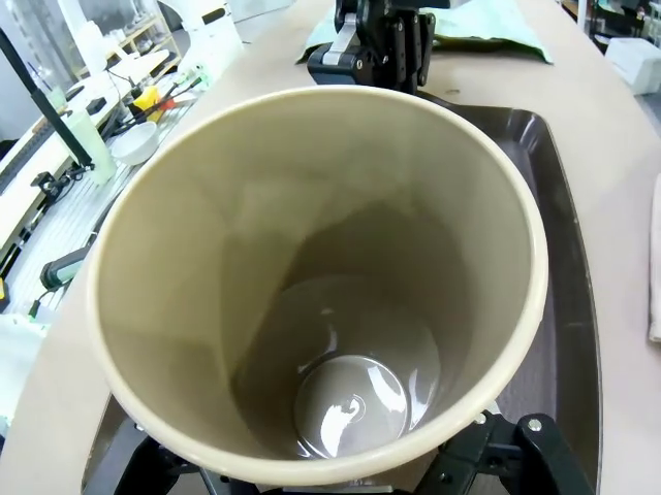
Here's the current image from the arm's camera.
> Which of the spot at (170, 24) and the spot at (636, 411) is at the greater distance from the camera?
the spot at (170, 24)
> Pick the farther one: the spot at (411, 42) or the spot at (541, 21).
the spot at (541, 21)
> Determine whether the spot at (41, 123) is positioned farther from the camera than the spot at (25, 349). (Y/N)
Y
